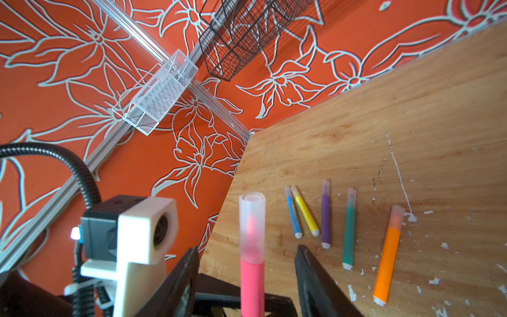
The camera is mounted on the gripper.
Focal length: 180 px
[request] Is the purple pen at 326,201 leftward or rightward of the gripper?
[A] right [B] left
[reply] A
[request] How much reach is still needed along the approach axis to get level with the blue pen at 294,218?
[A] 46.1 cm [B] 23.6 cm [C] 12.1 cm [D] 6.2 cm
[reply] B
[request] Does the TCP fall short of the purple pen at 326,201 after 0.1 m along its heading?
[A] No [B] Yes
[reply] B
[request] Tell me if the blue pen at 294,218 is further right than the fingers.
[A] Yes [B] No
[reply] A
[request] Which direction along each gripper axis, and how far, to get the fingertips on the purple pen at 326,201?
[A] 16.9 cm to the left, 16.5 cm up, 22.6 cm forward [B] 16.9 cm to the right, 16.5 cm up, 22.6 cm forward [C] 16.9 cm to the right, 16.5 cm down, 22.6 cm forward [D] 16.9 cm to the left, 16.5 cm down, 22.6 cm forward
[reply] C
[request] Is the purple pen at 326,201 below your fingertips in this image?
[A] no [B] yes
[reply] A
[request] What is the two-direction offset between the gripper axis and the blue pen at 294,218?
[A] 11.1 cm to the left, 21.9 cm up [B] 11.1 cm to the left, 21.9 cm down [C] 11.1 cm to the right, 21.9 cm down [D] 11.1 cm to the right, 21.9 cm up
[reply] C
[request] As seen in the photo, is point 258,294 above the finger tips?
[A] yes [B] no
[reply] B
